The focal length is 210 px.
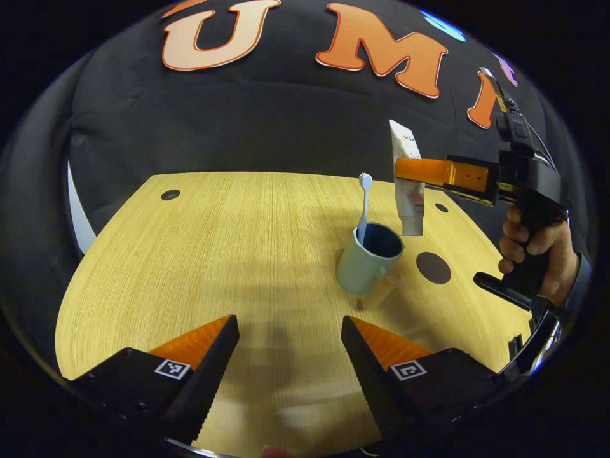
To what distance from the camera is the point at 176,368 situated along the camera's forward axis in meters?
0.056

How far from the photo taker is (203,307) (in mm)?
256

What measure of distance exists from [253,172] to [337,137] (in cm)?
27.3

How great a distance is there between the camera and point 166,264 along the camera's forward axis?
0.985 ft

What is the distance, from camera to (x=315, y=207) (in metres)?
0.499

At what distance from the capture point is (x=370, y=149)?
561 millimetres

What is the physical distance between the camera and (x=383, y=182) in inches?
26.82

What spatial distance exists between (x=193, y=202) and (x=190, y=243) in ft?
0.504

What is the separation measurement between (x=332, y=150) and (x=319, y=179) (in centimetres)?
11.3

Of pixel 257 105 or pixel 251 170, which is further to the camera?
pixel 251 170

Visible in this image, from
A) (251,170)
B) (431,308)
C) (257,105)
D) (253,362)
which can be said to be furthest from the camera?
(251,170)

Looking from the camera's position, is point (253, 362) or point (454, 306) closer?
point (253, 362)

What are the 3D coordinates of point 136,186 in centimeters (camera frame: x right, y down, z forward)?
(-55.7, -16.6, 49.2)

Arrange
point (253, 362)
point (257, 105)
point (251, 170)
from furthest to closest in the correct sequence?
point (251, 170) > point (257, 105) > point (253, 362)

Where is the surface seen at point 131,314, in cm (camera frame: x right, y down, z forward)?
(-27.3, 15.5, 20.6)

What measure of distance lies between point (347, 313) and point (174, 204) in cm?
47.3

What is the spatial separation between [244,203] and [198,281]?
249mm

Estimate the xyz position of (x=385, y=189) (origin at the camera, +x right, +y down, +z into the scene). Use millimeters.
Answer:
(276, -154, 646)

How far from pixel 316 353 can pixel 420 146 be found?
27.96 inches

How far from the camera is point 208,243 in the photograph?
14.02 inches

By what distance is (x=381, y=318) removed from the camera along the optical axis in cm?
28.4

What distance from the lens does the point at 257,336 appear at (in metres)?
0.239

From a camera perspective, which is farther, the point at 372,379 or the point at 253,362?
the point at 253,362
